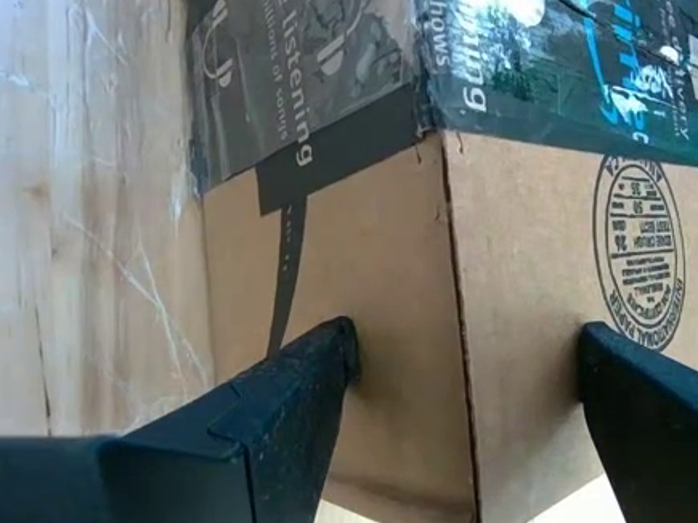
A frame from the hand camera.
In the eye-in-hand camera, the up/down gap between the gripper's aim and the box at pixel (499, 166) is 4 cm up.
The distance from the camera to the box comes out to 10 cm.
